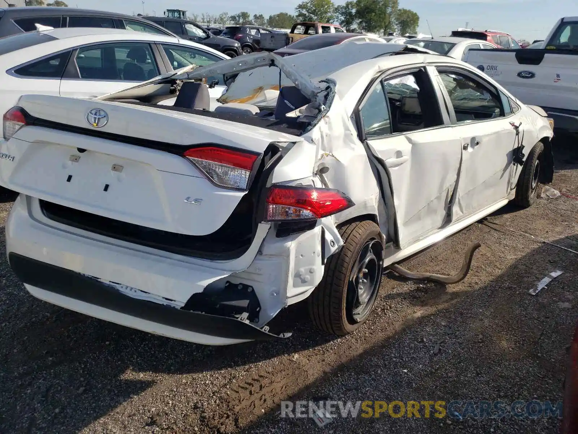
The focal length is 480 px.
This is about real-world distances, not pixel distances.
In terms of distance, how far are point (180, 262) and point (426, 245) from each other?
1.99 metres

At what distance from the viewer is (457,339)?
2955 mm

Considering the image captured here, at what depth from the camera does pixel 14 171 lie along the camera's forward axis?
2.42 meters

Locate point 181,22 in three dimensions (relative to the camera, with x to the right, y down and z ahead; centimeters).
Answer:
(-360, -650, 1612)

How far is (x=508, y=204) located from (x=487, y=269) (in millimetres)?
1790

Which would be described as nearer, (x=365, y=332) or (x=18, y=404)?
(x=18, y=404)

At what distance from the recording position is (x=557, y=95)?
6.83 metres

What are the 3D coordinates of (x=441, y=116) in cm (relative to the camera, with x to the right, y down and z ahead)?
(109, -72, 346)

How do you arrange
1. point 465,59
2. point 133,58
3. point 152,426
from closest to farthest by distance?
point 152,426 < point 133,58 < point 465,59

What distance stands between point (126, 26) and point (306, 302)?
18.5ft

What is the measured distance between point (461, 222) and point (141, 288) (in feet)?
9.15

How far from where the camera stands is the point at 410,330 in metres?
3.03

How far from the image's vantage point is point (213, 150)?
2059 millimetres

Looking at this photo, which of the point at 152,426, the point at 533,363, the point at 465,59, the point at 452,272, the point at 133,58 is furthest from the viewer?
the point at 465,59

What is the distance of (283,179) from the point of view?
2.14 m

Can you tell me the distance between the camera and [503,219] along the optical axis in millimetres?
4969

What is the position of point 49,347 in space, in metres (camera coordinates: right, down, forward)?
(-1.34, 0.73, 2.70)

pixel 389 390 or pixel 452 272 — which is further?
pixel 452 272

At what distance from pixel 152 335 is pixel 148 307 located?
808 millimetres

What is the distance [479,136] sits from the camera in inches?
148

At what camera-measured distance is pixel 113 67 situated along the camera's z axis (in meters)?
5.27

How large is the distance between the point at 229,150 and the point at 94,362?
4.76 ft
